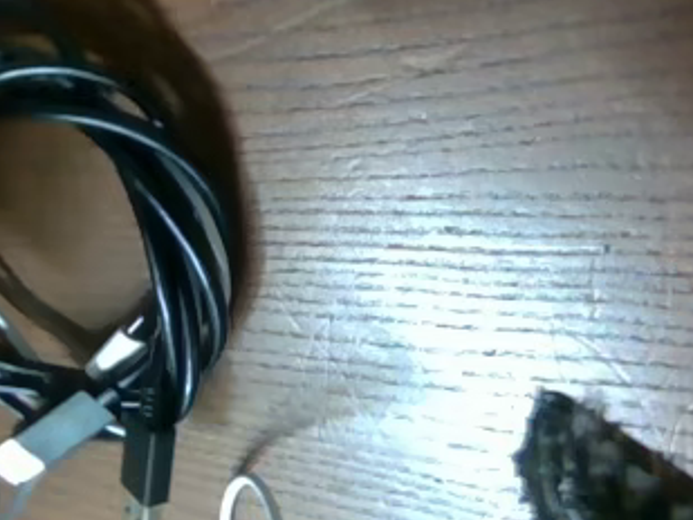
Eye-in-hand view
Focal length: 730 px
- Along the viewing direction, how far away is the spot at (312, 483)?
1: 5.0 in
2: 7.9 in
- 2
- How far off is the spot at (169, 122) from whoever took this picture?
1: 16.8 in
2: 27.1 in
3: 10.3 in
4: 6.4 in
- 4
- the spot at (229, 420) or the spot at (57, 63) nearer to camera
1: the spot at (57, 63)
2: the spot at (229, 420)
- 1
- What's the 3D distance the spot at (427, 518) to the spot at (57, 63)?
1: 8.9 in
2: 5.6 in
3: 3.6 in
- 2
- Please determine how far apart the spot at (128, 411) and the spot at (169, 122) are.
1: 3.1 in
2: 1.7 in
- 1
